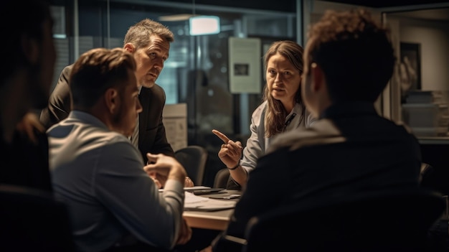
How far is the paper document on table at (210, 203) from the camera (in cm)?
285.4
